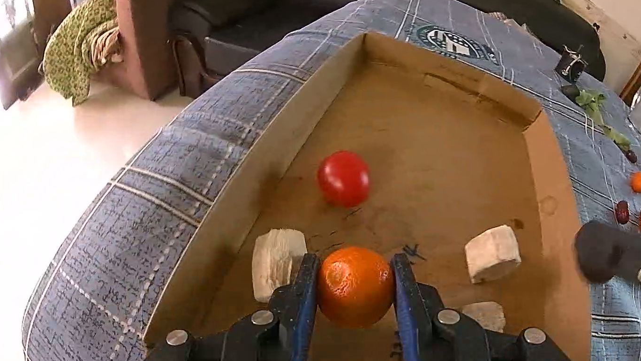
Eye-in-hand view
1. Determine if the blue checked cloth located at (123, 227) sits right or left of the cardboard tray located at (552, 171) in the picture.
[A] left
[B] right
A
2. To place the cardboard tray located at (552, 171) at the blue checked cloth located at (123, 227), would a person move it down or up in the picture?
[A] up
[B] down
B
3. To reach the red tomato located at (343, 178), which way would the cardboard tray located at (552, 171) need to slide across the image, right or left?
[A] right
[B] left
B
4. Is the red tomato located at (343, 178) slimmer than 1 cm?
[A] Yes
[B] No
B
